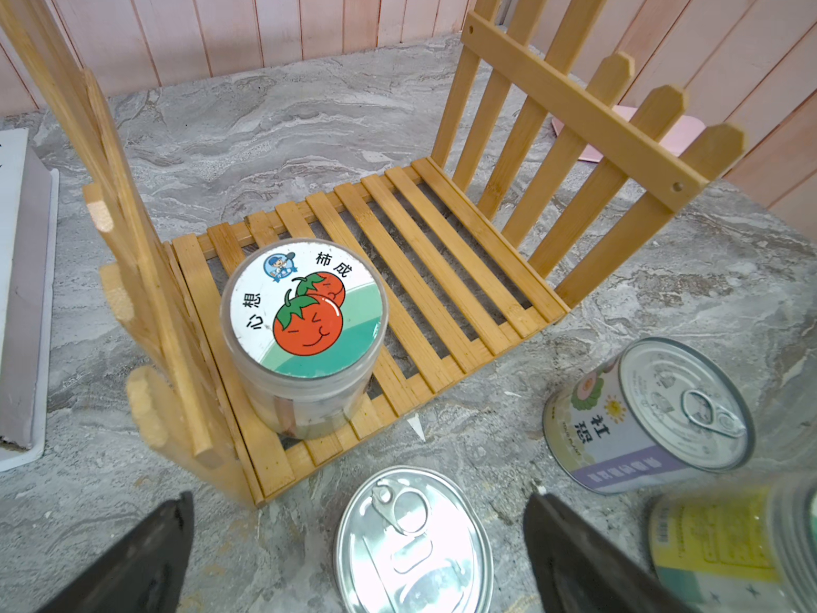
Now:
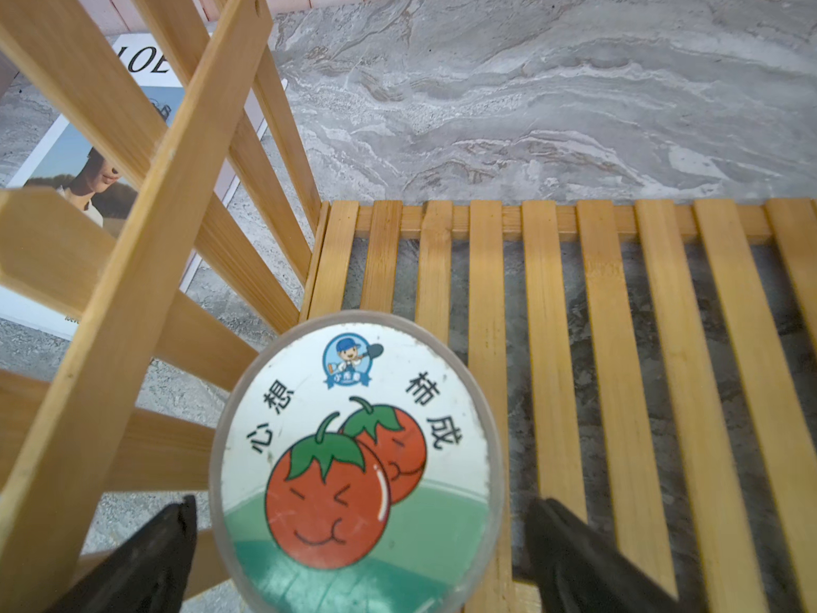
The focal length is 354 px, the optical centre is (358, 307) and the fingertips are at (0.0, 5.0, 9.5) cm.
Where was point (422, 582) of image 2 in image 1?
[369, 323]
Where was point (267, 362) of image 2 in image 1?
[233, 289]
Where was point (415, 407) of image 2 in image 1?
[325, 267]
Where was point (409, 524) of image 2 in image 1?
[350, 309]
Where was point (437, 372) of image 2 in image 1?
[326, 249]
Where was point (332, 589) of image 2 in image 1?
[334, 351]
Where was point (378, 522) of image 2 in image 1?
[338, 316]
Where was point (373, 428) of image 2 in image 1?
[312, 285]
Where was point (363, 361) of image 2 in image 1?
[288, 262]
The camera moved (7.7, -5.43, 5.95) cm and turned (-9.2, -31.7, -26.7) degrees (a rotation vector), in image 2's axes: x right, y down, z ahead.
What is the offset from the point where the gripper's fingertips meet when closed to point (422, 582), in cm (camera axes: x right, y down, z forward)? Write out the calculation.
Same point in image 1: (369, 323)
Lens distortion: small
Corrected for the turn = (369, 323) rotated by (9.2, 31.7, 26.7) degrees = (588, 320)
Shift in y = 320 − 582 = -262 px
Pixels from centre = 320 − 307 = 13 px
Depth = (focal length × move down − pixels from centre × move ahead) / shift = (354 × (-5.43) − 13 × 5.95) / (-262) = (-1922.22 − 77.35) / (-262) = -1999.57 / (-262) = 7.6 cm
Right of the camera ≈ 1.4 cm
Down from the camera ≈ 5.5 cm
From the fingertips = (right, down, depth) − fingertips = (1.4, 5.5, 7.6) − (0.0, 5.0, 9.5) = (1.4, 0.5, -1.9) cm
Is that point where the fingertips would close? yes
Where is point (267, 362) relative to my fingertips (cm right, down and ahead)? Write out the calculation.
Same point in image 1: (233, 289)
Lens distortion: small
Corrected for the turn = (233, 289) rotated by (9.2, 31.7, 26.7) degrees = (463, 224)
Shift in x = 463 − 267 = 196 px
Pixels from centre = 463 − 358 = 105 px
Depth = (focal length × move right − pixels from centre × move ahead) / shift = (354 × 7.7 − 105 × 5.95) / 196 = (2725.8 − 624.75) / 196 = 2101.05 / 196 = 10.7 cm
Right of the camera ≈ -2.7 cm
Down from the camera ≈ 1.5 cm
From the fingertips = (right, down, depth) − fingertips = (-2.7, 1.5, 10.7) − (0.0, 5.0, 9.5) = (-2.7, -3.5, 1.2) cm
Is that point where the fingertips would close? no
